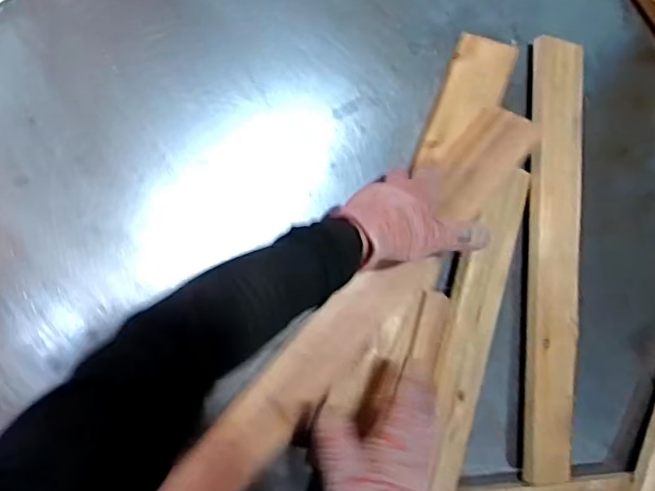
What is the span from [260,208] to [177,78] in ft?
0.525

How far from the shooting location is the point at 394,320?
1.778 ft

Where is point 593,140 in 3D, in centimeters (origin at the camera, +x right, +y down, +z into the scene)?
(29.9, -12.0, 65.5)

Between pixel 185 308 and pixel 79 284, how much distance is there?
0.221 metres

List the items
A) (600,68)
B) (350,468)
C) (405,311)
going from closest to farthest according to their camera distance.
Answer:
(350,468), (405,311), (600,68)

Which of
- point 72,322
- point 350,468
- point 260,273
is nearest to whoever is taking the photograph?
point 260,273

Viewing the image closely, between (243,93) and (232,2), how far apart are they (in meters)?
0.097

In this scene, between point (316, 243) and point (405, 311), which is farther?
point (405, 311)

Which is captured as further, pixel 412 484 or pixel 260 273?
pixel 412 484

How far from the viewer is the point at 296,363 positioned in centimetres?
50.2

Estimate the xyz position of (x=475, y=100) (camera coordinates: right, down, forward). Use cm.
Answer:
(15.3, -15.5, 58.9)

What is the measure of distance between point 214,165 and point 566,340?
42.1 centimetres

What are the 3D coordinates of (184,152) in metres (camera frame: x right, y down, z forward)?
(-0.150, -0.096, 0.525)

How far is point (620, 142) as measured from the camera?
2.168ft

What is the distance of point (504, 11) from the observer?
24.91 inches

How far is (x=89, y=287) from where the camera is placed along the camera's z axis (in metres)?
0.492

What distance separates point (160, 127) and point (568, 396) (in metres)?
0.519

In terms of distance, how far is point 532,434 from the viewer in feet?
1.955

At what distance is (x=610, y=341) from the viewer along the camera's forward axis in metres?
0.650

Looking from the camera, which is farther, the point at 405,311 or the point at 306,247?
the point at 405,311

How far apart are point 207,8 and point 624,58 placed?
0.484 metres

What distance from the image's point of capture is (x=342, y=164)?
56.5 cm

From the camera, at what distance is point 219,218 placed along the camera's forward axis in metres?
0.533
